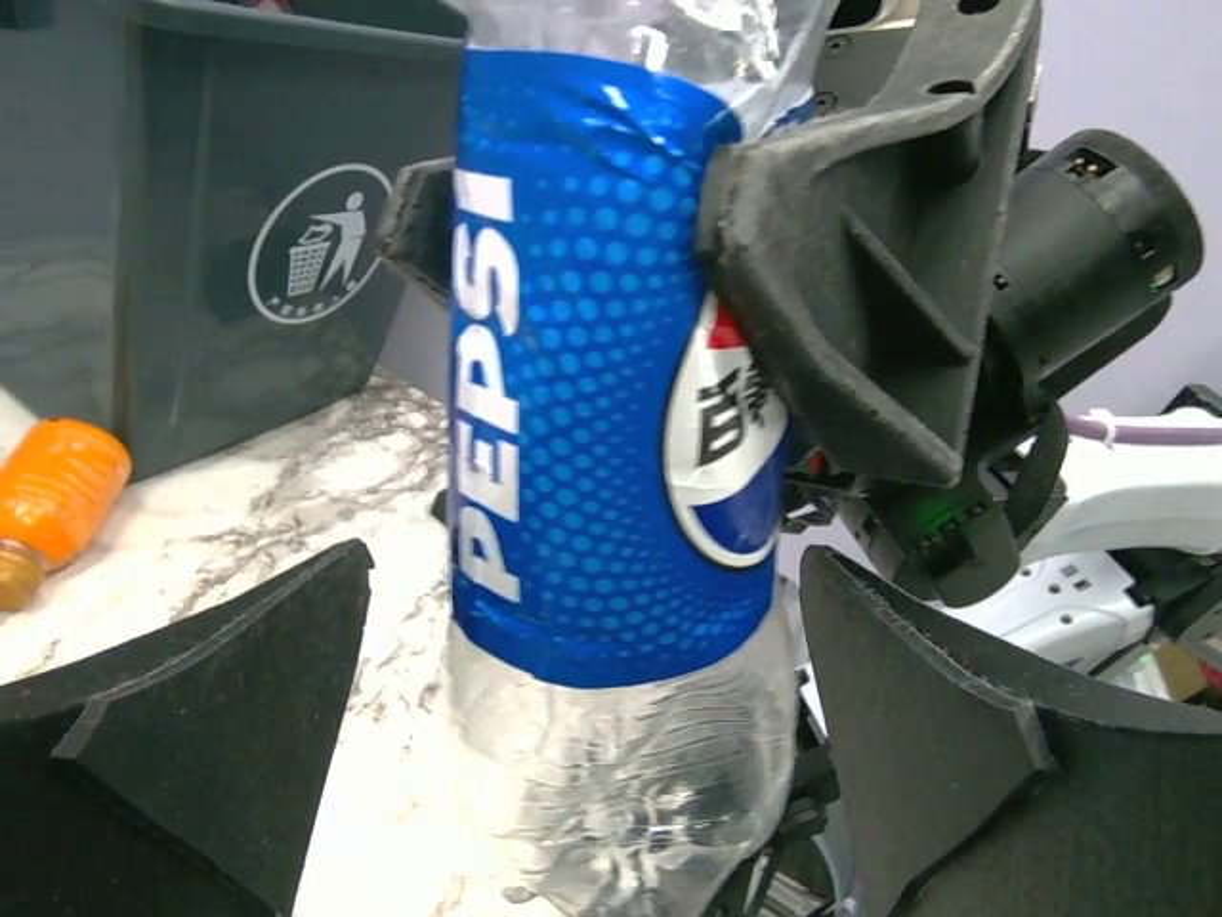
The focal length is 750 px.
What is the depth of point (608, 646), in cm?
9.7
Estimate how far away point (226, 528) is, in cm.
55.3
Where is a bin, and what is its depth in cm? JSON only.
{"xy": [201, 151], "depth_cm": 40.0}
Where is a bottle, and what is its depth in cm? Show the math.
Pixel: (621, 688)
Endpoints: (452, 445), (783, 463)
Apparent size = √((783 − 452)² + (463 − 445)²) = 331 px
Actual size ≈ 4.5 cm
Distance from the camera = focal length × actual size / apparent size = 750 × 4.5 / 331 = 10.2 cm
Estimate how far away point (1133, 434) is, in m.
0.339
